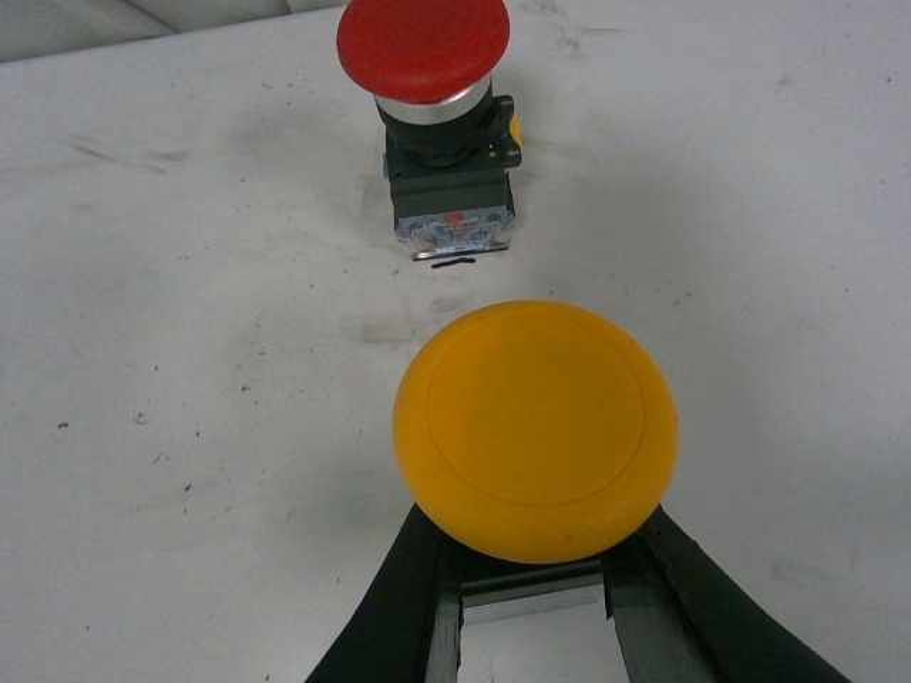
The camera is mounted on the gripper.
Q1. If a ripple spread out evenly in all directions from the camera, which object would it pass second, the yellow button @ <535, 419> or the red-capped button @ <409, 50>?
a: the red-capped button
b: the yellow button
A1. a: the red-capped button

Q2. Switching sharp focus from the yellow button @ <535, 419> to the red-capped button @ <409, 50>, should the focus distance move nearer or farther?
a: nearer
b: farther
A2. b: farther

